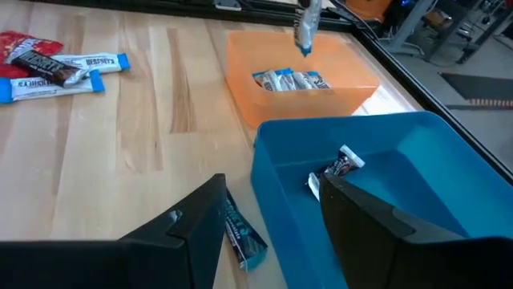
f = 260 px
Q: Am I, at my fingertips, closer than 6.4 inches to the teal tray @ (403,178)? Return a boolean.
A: false
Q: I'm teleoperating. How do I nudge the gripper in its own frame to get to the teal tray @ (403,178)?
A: right: 7.1 inches, down: 4.1 inches and forward: 7.9 inches
